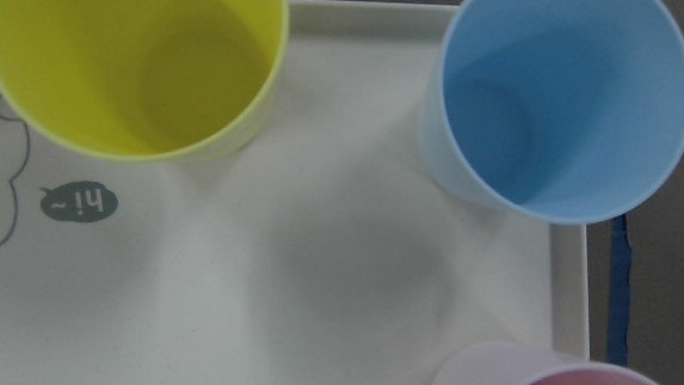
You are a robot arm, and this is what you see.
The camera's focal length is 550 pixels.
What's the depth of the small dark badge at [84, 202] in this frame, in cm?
About 22 cm

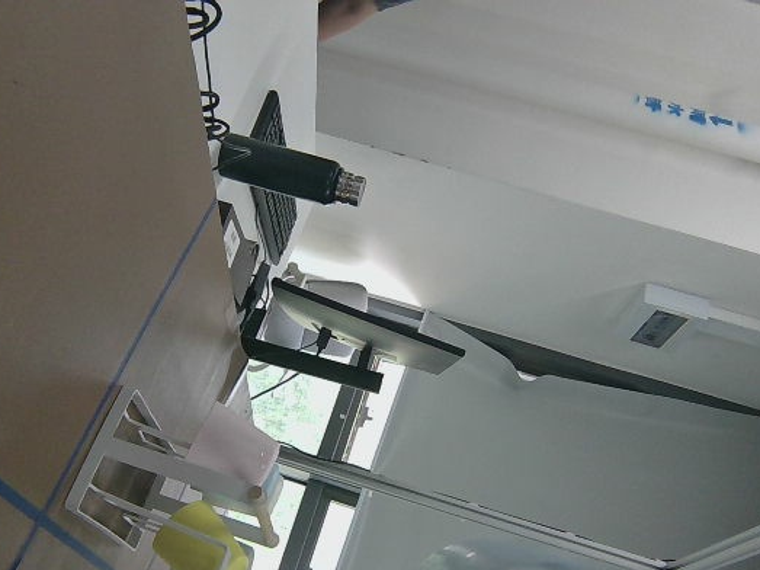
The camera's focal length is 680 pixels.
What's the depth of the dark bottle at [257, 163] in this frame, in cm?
About 104 cm

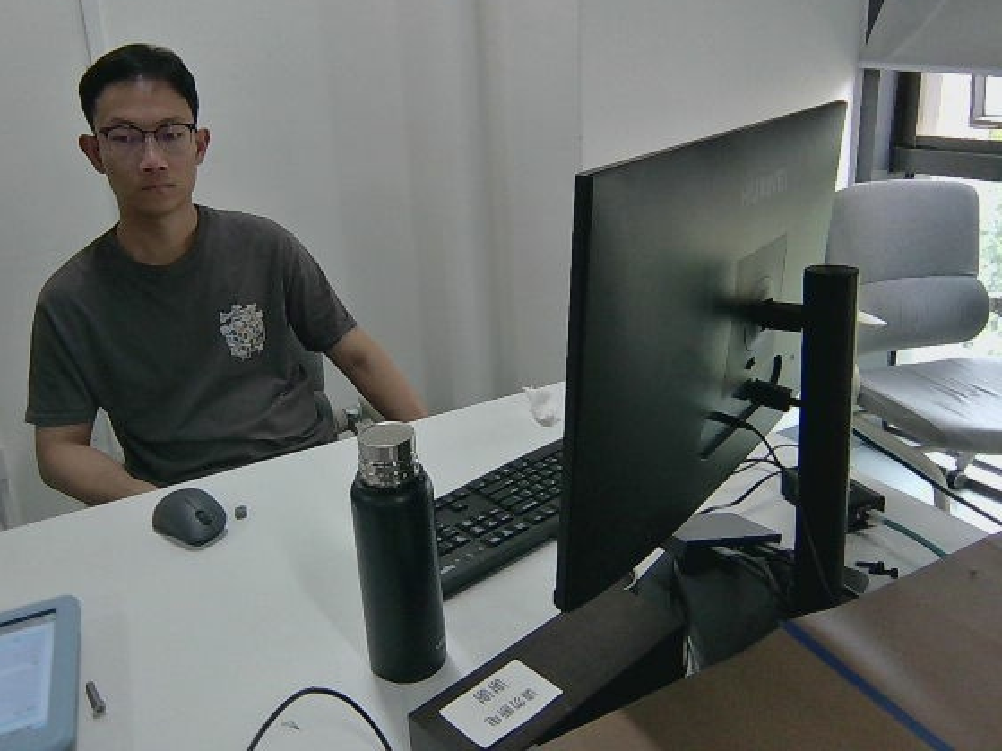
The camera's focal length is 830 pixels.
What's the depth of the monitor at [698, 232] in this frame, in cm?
About 60 cm

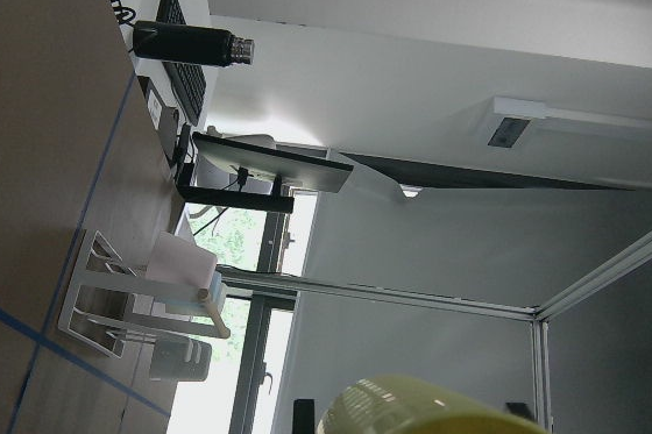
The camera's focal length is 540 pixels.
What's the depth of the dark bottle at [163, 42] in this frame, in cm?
About 102 cm

